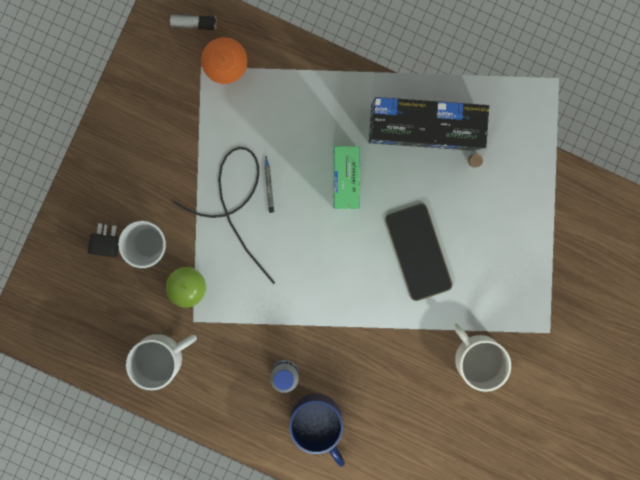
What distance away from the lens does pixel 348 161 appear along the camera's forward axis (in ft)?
8.845

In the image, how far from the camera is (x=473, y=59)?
11.501 feet

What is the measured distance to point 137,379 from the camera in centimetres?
279.8

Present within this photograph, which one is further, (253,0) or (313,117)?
(253,0)

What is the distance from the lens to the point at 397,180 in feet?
9.398

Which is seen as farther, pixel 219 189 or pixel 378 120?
pixel 219 189

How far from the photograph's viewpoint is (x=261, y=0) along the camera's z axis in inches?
137.87

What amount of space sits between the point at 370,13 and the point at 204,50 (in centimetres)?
75.4

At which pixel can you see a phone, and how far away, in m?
(418, 252), 2.859 m

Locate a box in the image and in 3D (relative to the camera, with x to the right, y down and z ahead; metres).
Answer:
(428, 124), at (0.155, -0.165, 2.650)

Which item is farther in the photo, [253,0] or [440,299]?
[253,0]

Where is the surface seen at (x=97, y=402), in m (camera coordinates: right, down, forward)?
(-0.424, 0.309, 3.524)

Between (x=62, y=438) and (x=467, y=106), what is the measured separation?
1259 millimetres

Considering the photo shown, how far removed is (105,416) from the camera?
3.525 metres

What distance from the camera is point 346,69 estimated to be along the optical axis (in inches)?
112.59

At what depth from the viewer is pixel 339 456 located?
2.795 metres

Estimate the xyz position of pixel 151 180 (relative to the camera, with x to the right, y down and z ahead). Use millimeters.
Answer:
(-261, -92, 2864)

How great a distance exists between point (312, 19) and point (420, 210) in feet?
2.507

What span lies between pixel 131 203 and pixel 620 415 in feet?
2.714
